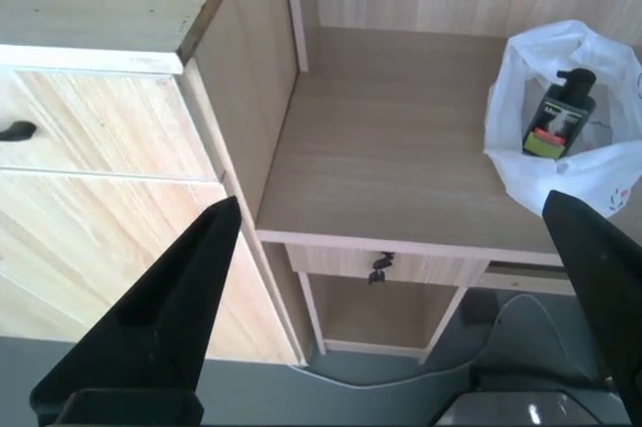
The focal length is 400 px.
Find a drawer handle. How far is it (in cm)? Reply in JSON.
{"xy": [22, 128], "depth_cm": 35.8}
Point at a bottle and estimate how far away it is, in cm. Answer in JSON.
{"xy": [566, 106], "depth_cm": 50.5}
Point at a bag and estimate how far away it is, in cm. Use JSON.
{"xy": [585, 50], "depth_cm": 58.4}
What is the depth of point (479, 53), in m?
0.725
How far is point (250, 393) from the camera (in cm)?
104.5
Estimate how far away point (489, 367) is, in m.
1.089
